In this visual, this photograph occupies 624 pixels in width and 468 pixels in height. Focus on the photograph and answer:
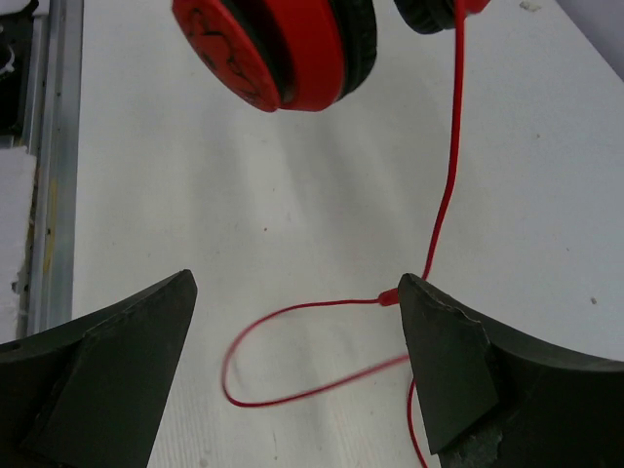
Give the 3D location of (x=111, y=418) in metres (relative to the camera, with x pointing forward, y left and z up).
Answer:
(0.089, 0.047, -0.042)

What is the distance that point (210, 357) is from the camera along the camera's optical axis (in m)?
0.326

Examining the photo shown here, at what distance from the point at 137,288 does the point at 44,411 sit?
1.002 ft

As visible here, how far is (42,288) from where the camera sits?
1.135ft

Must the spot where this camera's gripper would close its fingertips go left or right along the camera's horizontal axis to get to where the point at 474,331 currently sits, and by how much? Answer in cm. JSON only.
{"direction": "right", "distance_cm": 4.4}

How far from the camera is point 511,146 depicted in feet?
1.479

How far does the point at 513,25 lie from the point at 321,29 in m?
0.566

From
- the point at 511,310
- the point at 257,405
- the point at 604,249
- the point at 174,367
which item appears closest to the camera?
the point at 174,367

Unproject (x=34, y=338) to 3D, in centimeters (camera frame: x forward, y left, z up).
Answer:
(8.3, 6.1, -2.2)

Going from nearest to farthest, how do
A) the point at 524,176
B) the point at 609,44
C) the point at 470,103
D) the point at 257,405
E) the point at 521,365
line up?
the point at 521,365 → the point at 257,405 → the point at 524,176 → the point at 470,103 → the point at 609,44

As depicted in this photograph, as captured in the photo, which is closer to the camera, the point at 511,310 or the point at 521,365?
the point at 521,365

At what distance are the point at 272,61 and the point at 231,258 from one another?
0.245m

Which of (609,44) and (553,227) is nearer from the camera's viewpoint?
(553,227)

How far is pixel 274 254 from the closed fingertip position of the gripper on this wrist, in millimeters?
225

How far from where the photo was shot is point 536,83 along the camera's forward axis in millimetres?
504

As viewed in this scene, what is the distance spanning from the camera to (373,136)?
44.8 centimetres

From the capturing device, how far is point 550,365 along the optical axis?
0.203 ft

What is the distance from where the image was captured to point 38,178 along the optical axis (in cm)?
39.9

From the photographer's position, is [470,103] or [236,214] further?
[470,103]

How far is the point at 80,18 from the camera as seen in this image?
1.716 ft

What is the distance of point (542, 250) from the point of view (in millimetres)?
389

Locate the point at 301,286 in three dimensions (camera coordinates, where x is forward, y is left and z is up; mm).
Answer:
(360, 10, -43)

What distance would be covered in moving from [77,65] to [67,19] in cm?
10.1

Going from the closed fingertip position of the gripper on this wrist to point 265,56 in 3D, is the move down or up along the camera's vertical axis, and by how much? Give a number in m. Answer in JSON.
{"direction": "up", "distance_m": 0.087}

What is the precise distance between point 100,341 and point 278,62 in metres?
0.117

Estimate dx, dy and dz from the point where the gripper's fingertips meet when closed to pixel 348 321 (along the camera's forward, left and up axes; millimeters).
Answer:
(197, -39, -57)

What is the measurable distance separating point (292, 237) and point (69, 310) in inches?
8.34
